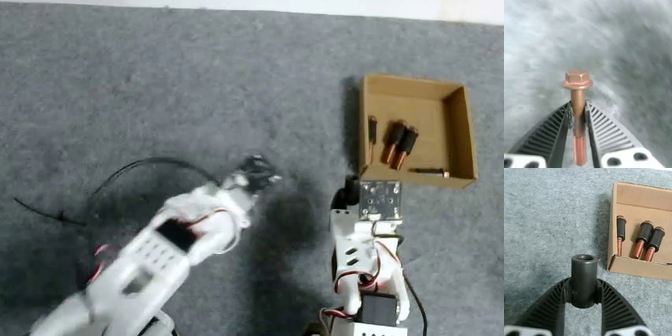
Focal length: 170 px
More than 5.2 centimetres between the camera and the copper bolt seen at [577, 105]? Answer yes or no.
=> yes
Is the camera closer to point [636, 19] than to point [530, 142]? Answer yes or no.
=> no
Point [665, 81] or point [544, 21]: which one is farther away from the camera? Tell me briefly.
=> Of point [665, 81] and point [544, 21], the one with the larger depth is point [544, 21].
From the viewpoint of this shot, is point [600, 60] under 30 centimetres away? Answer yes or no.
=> yes
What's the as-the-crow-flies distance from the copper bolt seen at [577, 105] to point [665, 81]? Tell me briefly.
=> The distance separating the copper bolt seen at [577, 105] and point [665, 81] is roughly 9.4 centimetres.
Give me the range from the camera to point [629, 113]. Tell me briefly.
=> The z-distance from the camera to point [629, 113] is 16.3 centimetres.
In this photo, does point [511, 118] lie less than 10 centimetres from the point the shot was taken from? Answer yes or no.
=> no
